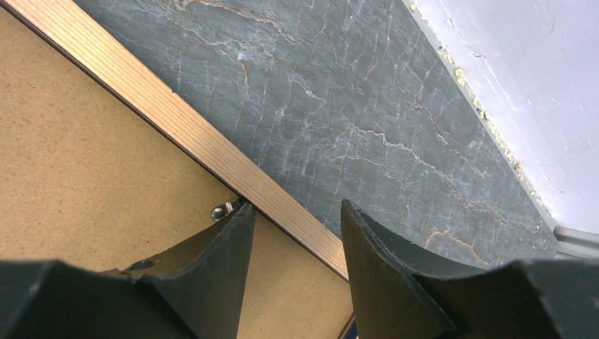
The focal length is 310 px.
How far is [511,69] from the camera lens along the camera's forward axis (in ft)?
0.751

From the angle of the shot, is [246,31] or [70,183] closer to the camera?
[70,183]

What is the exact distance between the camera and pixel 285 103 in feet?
0.552

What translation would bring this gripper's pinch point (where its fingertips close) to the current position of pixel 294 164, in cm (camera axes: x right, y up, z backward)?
(-0.1, 2.1, -2.5)

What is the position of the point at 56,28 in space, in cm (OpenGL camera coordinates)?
(-8.8, 5.2, -11.0)

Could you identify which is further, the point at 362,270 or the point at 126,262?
the point at 126,262

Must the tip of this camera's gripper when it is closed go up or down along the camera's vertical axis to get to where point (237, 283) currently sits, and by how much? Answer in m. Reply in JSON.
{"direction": "down", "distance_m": 0.024}

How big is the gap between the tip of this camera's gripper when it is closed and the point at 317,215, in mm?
39

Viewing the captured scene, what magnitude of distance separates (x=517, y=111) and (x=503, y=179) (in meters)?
0.064

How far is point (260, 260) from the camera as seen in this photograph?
0.167 metres

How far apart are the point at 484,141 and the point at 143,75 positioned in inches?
10.41

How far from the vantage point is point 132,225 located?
137mm

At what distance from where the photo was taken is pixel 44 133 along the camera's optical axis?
0.388ft

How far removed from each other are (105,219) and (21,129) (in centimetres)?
4.6

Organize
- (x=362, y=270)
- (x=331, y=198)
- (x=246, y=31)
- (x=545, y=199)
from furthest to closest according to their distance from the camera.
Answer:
1. (x=545, y=199)
2. (x=331, y=198)
3. (x=246, y=31)
4. (x=362, y=270)

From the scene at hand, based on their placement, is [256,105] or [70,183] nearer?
[70,183]

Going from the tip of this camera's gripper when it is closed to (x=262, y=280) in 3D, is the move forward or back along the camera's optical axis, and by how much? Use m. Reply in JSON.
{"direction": "forward", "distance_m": 0.019}

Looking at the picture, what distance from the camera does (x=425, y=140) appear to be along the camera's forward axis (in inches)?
8.90

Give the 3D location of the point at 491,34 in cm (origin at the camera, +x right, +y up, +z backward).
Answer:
(13.7, 9.6, -21.4)

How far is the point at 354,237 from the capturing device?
10.8 centimetres

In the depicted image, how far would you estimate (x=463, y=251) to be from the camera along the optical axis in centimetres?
26.2

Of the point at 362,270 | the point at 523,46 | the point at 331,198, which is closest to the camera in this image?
the point at 362,270

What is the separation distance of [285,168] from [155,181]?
67mm

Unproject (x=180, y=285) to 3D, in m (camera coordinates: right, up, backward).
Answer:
(-0.023, -0.022, -0.058)

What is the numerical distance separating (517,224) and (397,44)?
0.751 ft

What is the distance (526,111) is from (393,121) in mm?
136

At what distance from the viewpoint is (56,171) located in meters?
0.121
